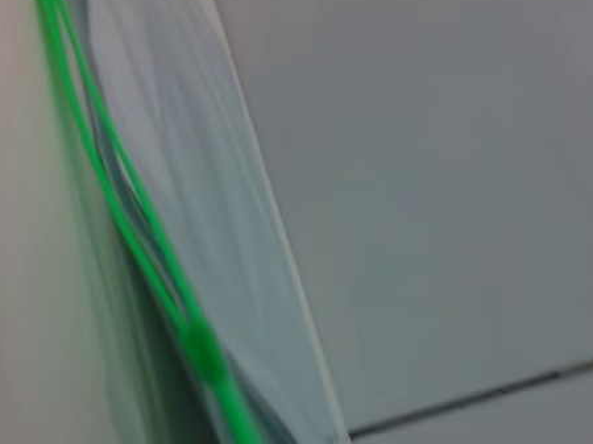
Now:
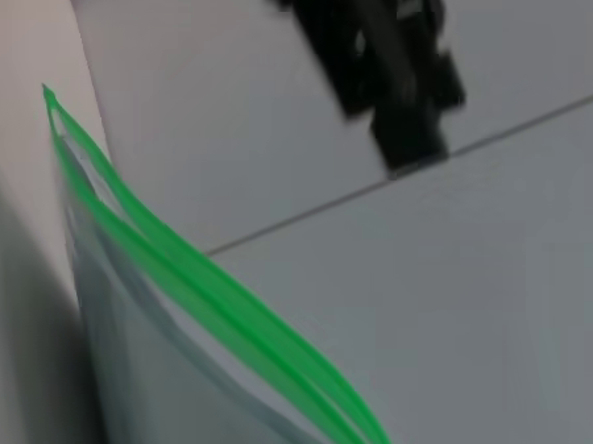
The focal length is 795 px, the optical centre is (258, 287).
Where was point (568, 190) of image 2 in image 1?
out of view
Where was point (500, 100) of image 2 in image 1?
out of view
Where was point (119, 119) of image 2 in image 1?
out of view
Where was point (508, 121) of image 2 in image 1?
out of view
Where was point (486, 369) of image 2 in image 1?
out of view
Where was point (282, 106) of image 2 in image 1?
out of view
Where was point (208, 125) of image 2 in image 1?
out of view
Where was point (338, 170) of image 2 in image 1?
out of view
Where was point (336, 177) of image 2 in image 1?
out of view
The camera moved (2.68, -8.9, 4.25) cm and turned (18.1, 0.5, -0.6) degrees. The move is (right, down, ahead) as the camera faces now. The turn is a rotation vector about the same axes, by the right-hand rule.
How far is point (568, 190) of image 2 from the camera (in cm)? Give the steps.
In image 1: out of view, so can't triangulate
Estimated depth ≈ 51.2 cm
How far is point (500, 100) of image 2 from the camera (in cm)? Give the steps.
In image 1: out of view, so can't triangulate
Estimated depth ≈ 56.2 cm
